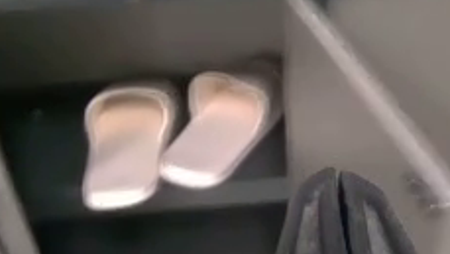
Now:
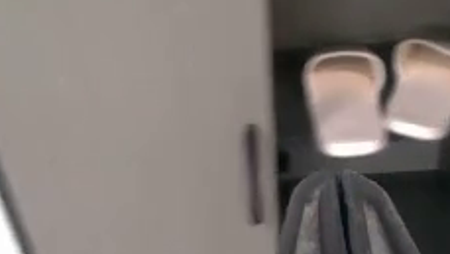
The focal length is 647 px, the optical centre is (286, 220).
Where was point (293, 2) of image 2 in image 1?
[106, 35]
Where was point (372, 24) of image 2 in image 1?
[196, 56]
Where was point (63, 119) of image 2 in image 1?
out of view
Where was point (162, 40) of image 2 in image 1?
out of view
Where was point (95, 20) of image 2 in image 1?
out of view
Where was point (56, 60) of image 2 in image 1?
out of view
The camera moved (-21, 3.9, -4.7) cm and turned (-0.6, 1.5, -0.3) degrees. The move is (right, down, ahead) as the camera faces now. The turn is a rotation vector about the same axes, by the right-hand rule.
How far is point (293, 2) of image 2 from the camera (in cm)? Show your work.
Same point in image 1: (106, 35)
Lens distortion: small
Corrected for the turn = (106, 35) rotated by (0.6, -1.5, 0.3) degrees = (88, 25)
Parallax in x = 88 - 293 = -205 px
Pixels from centre = 88 - 286 = -198 px
Depth = (focal length · move right - pixels from centre · move ahead) / parallax = (647 · (-21) - (-198) · (-4.7)) / (-205) = (-13587 - 930.6) / (-205) = -14517.6 / (-205) = 70.8 cm
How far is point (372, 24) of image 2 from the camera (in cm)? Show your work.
Same point in image 1: (196, 56)
Lens distortion: small
Corrected for the turn = (196, 56) rotated by (0.6, -1.5, 0.3) degrees = (179, 48)
Parallax in x = 179 - 372 = -193 px
Pixels from centre = 179 - 286 = -107 px
Depth = (focal length · move right - pixels from centre · move ahead) / parallax = (647 · (-21) - (-107) · (-4.7)) / (-193) = (-13587 - 502.9) / (-193) = -14089.9 / (-193) = 73.0 cm
